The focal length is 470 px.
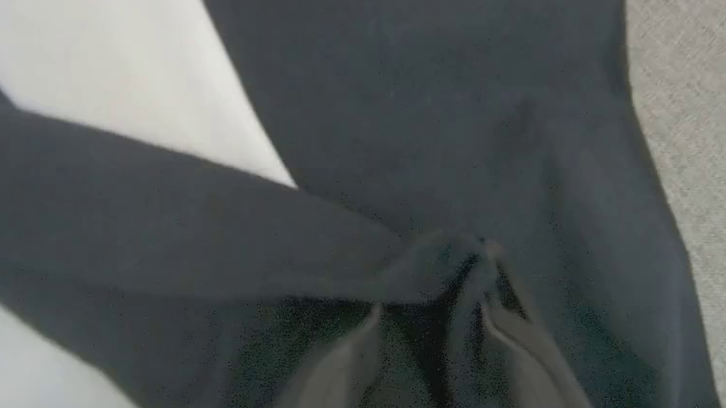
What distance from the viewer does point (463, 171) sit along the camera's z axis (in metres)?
0.12

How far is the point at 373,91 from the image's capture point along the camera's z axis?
12.2cm

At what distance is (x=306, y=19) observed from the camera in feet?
0.40

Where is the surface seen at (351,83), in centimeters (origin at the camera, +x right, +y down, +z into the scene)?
(-0.3, -3.1, 12.1)

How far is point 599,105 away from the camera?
13.0 centimetres

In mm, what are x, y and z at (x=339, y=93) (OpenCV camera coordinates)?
(-6, -28, 120)

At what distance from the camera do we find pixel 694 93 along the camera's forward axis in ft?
0.47

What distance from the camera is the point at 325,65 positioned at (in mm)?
121

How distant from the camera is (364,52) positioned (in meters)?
0.12

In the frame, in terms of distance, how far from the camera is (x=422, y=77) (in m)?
0.12

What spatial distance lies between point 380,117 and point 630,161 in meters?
0.07

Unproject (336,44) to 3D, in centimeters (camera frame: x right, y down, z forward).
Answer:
(-0.7, -4.1, 12.3)

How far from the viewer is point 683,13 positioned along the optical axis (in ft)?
0.49
